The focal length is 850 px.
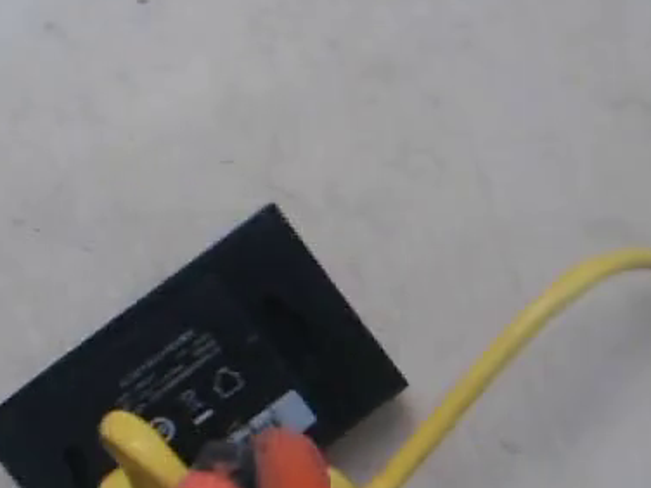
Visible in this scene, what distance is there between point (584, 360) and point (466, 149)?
60 mm

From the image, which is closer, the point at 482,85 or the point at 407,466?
the point at 407,466

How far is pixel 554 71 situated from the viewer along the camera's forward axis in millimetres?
217

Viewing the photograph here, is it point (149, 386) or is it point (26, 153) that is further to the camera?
point (26, 153)

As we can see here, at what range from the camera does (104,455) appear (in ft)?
0.59

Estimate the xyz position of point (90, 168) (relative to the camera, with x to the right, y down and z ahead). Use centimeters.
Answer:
(-5.8, -1.9, 20.8)

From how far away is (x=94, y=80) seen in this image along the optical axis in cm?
20.8

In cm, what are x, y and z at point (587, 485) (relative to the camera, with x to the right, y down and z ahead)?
(6.5, 6.0, 21.7)

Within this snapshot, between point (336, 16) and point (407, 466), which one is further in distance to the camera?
point (336, 16)

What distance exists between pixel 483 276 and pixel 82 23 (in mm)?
117

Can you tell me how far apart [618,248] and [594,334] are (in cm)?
2.2

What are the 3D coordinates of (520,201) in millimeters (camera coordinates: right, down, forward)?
(48, -10, 216)

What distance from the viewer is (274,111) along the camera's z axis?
0.21 metres

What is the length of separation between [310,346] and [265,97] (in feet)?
0.21

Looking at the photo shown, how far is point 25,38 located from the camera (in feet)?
0.68

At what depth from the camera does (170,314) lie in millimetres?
183

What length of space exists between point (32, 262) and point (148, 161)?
0.125ft

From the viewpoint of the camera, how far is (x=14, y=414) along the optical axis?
18.0 cm

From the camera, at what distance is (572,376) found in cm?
21.6

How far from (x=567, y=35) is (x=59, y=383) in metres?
0.15

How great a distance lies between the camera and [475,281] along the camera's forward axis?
0.705 feet
